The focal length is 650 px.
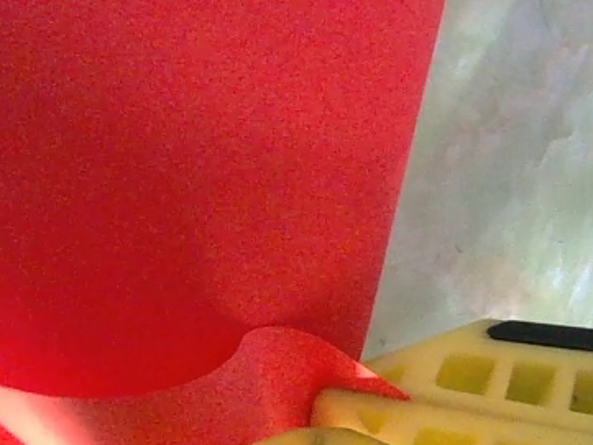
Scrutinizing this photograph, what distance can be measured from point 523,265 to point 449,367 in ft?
0.293

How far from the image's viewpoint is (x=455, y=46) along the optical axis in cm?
14.5

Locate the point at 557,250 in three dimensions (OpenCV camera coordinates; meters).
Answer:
(0.092, 0.010, 0.224)

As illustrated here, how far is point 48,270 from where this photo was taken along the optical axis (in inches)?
3.28

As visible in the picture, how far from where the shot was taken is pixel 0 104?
7.4cm

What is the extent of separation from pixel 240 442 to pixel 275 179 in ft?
0.152

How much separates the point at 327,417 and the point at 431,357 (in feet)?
0.081

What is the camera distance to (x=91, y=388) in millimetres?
92

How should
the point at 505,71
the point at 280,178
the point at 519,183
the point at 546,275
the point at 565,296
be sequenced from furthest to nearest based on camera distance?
1. the point at 565,296
2. the point at 546,275
3. the point at 519,183
4. the point at 505,71
5. the point at 280,178

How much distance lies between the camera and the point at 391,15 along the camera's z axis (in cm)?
12.3

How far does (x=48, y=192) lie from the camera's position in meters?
0.081

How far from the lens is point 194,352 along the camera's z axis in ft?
0.343

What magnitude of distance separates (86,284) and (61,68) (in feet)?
0.094

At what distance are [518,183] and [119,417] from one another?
0.135m

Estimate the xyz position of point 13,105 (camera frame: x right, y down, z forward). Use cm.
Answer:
(-3.3, -1.3, 7.5)

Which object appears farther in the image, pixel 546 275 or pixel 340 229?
pixel 546 275

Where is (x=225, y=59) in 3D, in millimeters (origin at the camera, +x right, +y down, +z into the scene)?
(-10, -24, 96)

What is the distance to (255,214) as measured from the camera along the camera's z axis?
0.352 feet

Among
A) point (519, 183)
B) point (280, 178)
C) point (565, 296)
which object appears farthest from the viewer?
point (565, 296)

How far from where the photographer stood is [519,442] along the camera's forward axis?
0.106 meters

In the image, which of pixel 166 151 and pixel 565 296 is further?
pixel 565 296

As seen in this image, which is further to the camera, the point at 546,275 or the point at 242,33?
the point at 546,275
